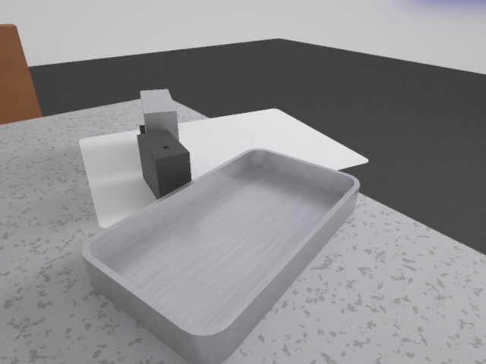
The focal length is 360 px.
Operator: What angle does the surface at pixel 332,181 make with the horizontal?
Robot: 90°
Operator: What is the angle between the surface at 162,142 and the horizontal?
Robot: 0°
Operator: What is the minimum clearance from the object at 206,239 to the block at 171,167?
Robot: 13 mm
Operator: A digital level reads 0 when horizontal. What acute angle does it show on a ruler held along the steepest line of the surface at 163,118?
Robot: 90°
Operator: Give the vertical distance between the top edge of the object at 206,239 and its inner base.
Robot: 29 mm
